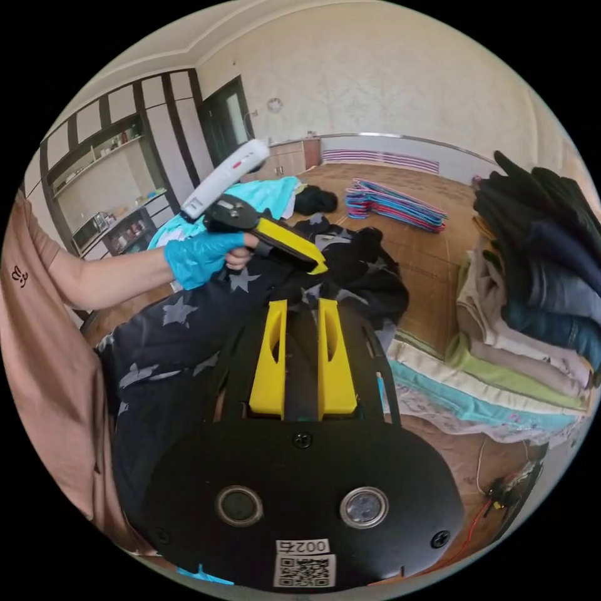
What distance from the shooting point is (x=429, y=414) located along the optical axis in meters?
0.296

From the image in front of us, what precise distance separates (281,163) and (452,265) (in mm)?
2021

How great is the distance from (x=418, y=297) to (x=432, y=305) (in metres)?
0.034

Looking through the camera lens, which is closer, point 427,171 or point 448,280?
point 448,280

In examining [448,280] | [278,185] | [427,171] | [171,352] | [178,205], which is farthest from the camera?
[178,205]

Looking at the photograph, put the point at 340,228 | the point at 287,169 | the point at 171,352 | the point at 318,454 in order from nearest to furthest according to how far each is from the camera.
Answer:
the point at 318,454, the point at 171,352, the point at 340,228, the point at 287,169

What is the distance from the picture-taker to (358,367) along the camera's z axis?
0.073 metres

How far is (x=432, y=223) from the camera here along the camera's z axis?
1.377ft

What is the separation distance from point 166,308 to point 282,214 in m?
0.485

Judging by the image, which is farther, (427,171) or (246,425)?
(427,171)

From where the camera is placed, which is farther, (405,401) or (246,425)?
(405,401)

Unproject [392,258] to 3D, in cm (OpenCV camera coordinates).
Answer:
(22.2, -10.9, 38.7)

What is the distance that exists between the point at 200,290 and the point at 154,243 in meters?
0.575

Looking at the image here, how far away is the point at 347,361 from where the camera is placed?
0.248ft

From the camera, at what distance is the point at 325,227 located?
49.1 centimetres

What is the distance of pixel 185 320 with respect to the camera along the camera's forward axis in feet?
1.033

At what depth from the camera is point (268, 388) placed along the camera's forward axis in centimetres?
6.4

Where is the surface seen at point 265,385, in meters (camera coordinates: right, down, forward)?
(-0.015, 0.033, 0.066)

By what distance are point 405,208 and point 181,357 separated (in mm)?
705

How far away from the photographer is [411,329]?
0.265 m

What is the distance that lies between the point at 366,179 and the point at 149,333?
4.494 feet

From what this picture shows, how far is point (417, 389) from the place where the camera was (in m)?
0.248

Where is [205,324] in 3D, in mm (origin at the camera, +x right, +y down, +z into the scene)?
(-191, 42, 314)
